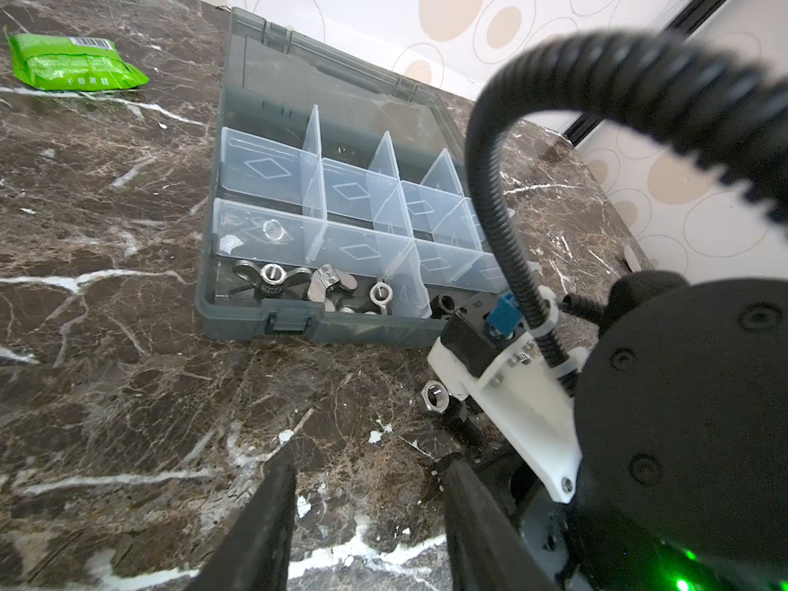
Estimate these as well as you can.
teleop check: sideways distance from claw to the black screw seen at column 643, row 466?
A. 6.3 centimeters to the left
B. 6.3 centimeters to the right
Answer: B
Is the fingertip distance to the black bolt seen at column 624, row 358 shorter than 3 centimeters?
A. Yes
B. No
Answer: B
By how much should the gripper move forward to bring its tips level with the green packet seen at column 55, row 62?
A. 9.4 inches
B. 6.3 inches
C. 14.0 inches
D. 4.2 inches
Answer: A
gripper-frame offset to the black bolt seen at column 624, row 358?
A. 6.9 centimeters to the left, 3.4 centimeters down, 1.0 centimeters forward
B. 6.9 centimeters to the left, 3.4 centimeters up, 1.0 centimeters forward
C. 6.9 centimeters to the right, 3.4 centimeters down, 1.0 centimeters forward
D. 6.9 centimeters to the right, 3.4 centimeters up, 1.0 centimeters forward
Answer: D
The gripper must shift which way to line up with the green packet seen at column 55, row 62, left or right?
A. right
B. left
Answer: B
